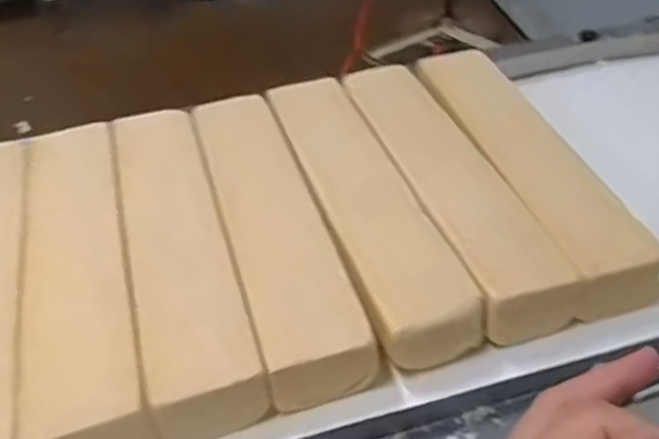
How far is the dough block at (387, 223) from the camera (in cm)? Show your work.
Opposite edges: (320, 80), (450, 361)
Physical size ≈ 27.6 cm
Size in pixels = √((450 − 320)² + (361 − 80)²) = 310 px
Focal length ≈ 710 px
Distance from the camera = focal length × physical size ÷ size in pixels = 710 × 27.6 ÷ 310 = 63.2 cm
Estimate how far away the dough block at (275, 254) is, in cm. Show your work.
Opposite edges: (245, 96), (331, 400)
Physical size ≈ 27.4 cm
Size in pixels = √((331 − 245)² + (400 − 96)²) = 316 px
Distance from the camera = focal length × physical size ÷ size in pixels = 710 × 27.4 ÷ 316 = 61.6 cm
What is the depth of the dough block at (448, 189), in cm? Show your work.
Opposite edges: (393, 66), (548, 335)
Physical size ≈ 28.6 cm
Size in pixels = √((548 − 393)² + (335 − 66)²) = 310 px
Distance from the camera = focal length × physical size ÷ size in pixels = 710 × 28.6 ÷ 310 = 65.5 cm
